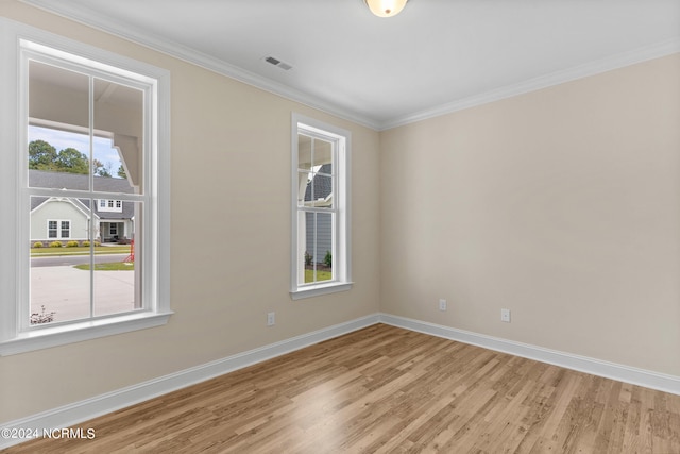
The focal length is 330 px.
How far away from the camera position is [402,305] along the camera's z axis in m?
4.36

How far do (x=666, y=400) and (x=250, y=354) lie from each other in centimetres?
336

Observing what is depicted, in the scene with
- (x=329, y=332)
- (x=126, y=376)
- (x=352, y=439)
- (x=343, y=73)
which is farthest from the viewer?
(x=329, y=332)

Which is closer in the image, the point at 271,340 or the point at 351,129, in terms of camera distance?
the point at 271,340

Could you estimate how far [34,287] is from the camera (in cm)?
214

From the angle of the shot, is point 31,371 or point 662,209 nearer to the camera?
point 31,371

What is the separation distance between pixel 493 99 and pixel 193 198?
10.5 feet

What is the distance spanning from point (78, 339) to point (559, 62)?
14.2ft

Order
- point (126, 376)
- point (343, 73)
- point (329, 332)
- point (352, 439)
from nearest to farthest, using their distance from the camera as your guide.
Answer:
point (352, 439), point (126, 376), point (343, 73), point (329, 332)

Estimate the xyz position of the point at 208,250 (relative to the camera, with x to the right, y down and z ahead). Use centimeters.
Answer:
(-114, 20, 284)

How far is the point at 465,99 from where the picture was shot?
12.1 feet

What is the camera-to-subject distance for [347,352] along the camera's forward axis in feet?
11.2

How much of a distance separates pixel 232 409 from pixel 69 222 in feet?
5.65

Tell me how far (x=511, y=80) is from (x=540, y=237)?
1.58m

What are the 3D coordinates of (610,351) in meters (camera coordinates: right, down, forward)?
(2.35, 1.08, 2.86)

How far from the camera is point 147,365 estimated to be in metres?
2.47

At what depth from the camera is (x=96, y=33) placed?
90.0 inches

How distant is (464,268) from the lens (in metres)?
3.78

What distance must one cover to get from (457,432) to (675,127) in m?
2.88

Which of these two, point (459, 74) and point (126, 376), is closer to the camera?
point (126, 376)

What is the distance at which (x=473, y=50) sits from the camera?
2725 millimetres

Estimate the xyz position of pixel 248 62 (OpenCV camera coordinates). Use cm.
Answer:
(-81, -146, 291)

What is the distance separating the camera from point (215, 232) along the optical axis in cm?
289
